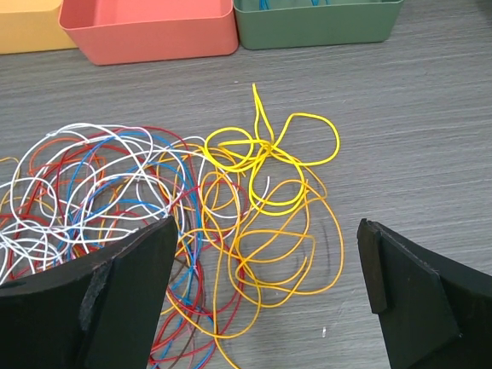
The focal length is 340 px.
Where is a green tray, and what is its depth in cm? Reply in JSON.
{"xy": [361, 14], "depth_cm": 35.0}
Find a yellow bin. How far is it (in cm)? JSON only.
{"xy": [40, 14], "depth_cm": 35.2}
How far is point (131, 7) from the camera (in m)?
0.420
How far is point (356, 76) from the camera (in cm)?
38.2
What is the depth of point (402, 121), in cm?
36.3
